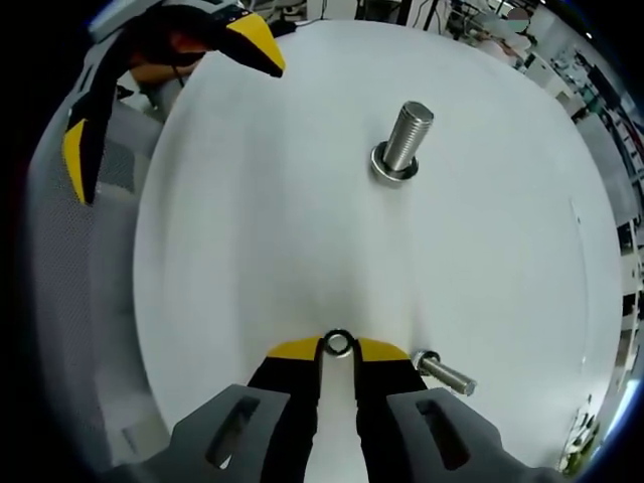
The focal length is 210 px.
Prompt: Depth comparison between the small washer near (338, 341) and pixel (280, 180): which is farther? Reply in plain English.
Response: Given the small washer near (338, 341) and pixel (280, 180), the farther one from the lens is pixel (280, 180).

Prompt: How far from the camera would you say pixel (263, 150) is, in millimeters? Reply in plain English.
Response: The distance from the camera to pixel (263, 150) is 158 mm.

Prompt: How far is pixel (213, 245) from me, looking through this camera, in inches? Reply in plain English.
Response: From where the picture was taken, pixel (213, 245) is about 5.5 in away.

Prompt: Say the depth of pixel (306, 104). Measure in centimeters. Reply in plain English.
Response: The distance from the camera to pixel (306, 104) is 17.1 cm.

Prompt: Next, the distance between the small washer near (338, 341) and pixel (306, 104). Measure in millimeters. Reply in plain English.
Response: A string stretched from the small washer near (338, 341) to pixel (306, 104) would measure 204 mm.

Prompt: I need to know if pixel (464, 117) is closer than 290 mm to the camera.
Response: yep

